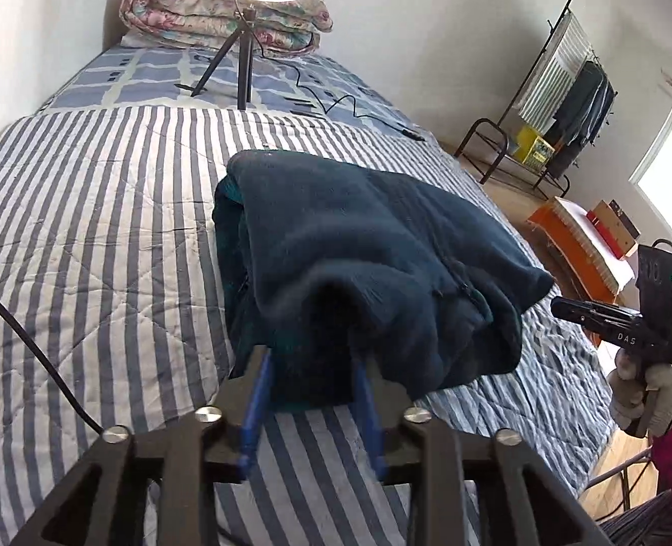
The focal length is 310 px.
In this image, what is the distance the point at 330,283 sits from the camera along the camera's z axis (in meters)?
0.142

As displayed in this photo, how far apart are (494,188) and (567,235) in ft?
2.428

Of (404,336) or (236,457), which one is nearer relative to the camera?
(236,457)

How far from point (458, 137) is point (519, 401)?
97.71 inches

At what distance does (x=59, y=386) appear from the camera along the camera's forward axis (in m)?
0.132

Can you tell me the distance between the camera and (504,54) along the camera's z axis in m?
1.673

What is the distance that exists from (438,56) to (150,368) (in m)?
2.256

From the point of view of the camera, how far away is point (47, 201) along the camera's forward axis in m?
0.203

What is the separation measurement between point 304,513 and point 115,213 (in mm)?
306

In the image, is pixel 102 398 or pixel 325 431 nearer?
pixel 102 398

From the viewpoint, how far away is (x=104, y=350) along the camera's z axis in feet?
0.546

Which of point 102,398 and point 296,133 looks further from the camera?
point 296,133

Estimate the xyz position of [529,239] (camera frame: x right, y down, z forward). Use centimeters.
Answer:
(126.0, -22.0, 173.3)

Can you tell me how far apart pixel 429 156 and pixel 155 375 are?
71.2cm

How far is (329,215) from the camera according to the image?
7.13 inches

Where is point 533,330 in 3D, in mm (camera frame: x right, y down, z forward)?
(288, 81, 380)

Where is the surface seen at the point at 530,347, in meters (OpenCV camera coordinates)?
(0.266, 0.098, 0.354)

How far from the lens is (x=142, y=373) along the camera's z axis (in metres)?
0.172

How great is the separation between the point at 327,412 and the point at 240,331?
3.39 inches

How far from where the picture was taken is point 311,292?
143mm

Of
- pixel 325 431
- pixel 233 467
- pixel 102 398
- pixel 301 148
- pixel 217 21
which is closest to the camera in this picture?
pixel 233 467

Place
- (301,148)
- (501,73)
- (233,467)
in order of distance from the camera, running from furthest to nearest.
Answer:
(501,73) > (301,148) > (233,467)

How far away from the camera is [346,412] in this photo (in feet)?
0.708
